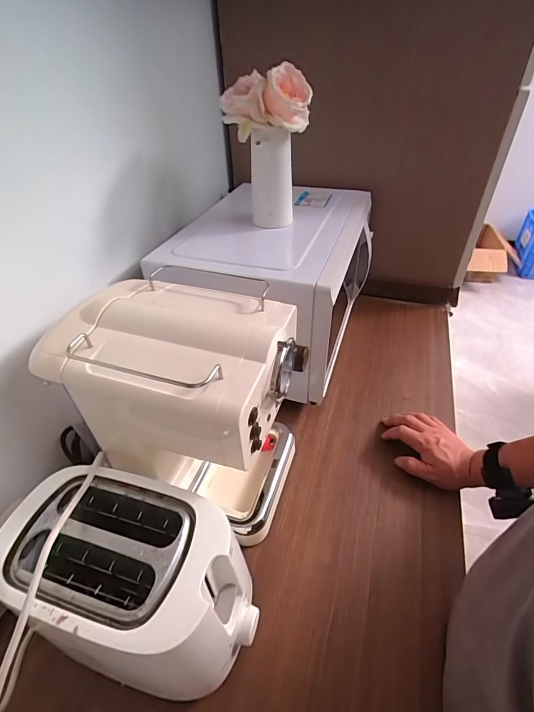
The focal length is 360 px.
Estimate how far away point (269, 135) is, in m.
0.526
